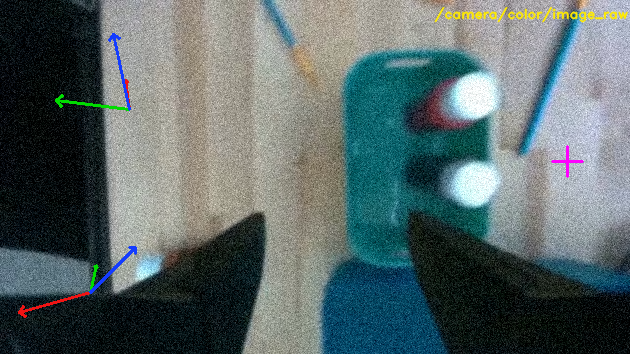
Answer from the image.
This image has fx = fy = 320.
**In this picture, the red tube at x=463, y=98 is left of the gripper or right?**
Right.

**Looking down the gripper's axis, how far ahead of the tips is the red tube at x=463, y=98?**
9.3cm.

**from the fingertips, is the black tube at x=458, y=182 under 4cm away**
No.

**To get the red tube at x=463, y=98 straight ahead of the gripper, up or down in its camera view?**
Up.

